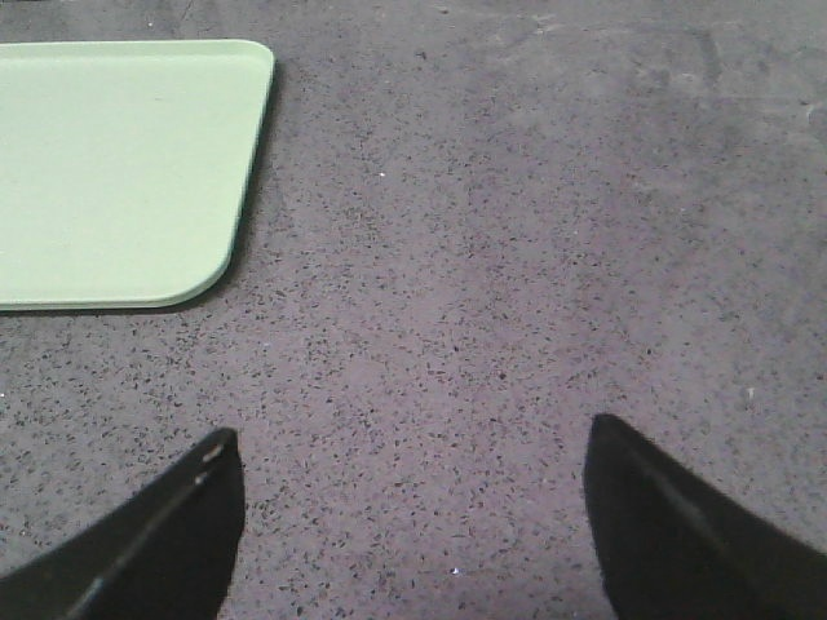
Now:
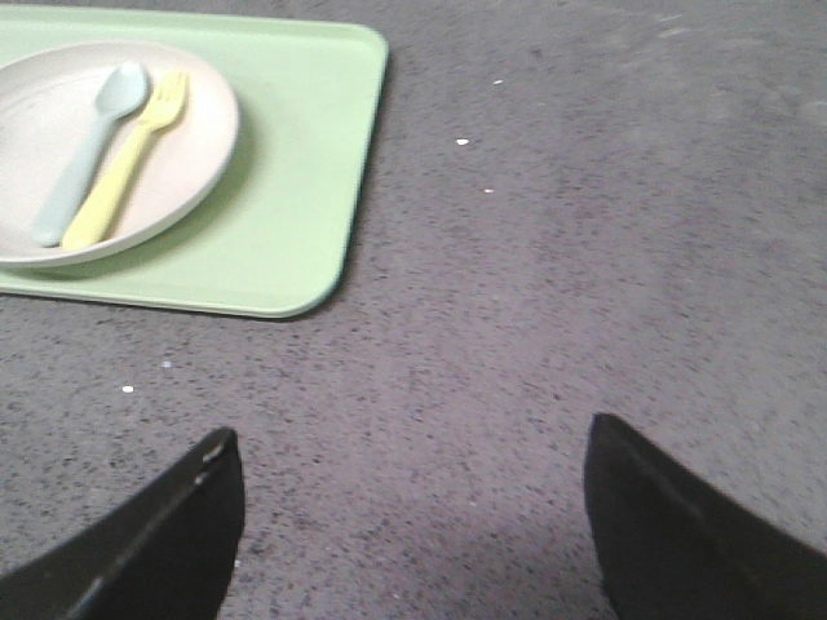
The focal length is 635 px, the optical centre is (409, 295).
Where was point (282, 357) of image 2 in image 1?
[170, 345]
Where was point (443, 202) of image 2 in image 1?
[336, 188]
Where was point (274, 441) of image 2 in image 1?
[162, 426]
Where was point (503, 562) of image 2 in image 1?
[409, 514]
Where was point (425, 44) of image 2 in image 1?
[314, 55]
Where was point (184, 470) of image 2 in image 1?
on the gripper
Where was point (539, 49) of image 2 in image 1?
[424, 52]
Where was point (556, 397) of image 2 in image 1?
[456, 351]
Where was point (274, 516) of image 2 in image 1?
hidden
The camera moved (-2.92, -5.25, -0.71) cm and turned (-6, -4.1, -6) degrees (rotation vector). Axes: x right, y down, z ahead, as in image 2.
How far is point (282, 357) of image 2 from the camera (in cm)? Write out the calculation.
In image 1: (170, 345)
Lens distortion: small
Without the rotation = (170, 345) rotated by (6, 4.1, 6) degrees = (220, 256)
Parallax in y = 256 - 357 = -101 px
Pixels from centre = 256 - 295 = -39 px
Depth = (focal length × move down - pixels from centre × move ahead) / parallax = (635 × (-5.25) - (-39) × (-0.71)) / (-101) = (-3333.75 - 27.69) / (-101) = -3361.44 / (-101) = 33.3 cm
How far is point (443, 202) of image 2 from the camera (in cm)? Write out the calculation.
In image 1: (336, 188)
Lens distortion: small
Without the rotation = (336, 188) rotated by (6, 4.1, 6) degrees = (396, 114)
Parallax in y = 114 - 202 = -88 px
Pixels from centre = 114 - 295 = -181 px
Depth = (focal length × move down - pixels from centre × move ahead) / parallax = (635 × (-5.25) - (-181) × (-0.71)) / (-88) = (-3333.75 - 128.51) / (-88) = -3462.26 / (-88) = 39.3 cm
